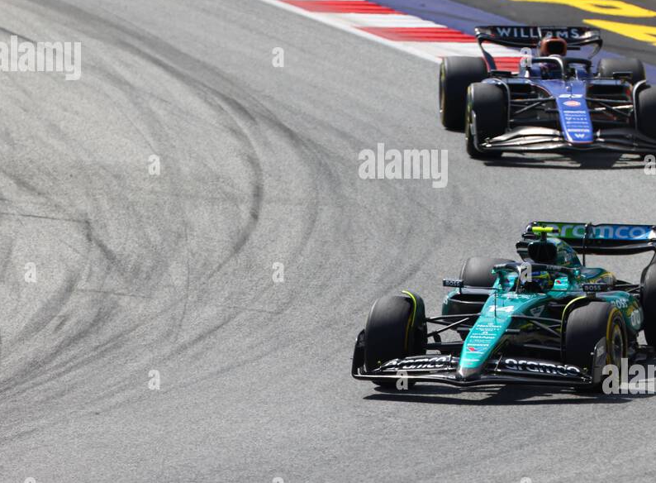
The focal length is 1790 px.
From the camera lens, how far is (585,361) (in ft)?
39.0

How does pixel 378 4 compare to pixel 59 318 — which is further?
pixel 378 4

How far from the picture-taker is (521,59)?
2032 centimetres

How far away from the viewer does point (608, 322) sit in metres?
12.0

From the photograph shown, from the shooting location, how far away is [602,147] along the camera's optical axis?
19.0 m

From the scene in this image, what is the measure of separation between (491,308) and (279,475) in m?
2.48

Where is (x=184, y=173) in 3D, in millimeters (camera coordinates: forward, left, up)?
(18678, 1487, 708)

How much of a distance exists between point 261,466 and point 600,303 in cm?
276

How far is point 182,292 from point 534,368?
4.28 meters

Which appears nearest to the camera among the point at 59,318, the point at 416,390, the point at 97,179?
the point at 416,390

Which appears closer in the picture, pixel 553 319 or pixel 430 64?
pixel 553 319

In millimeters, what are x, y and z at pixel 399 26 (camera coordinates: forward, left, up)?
(25360, -1013, 3042)

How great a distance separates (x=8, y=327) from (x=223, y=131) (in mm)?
6269

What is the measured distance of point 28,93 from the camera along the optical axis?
21.3 metres

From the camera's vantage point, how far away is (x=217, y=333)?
14129 millimetres

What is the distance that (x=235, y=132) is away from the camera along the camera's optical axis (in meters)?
20.1

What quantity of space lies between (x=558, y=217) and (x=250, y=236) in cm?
299

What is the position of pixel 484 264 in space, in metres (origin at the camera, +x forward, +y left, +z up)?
(13.56, -1.19, -0.17)

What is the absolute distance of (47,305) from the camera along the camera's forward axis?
1483 centimetres

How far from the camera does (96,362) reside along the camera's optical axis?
44.1 feet

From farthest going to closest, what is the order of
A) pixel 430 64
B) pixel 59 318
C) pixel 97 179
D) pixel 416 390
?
pixel 430 64
pixel 97 179
pixel 59 318
pixel 416 390

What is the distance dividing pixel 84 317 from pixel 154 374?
5.32ft
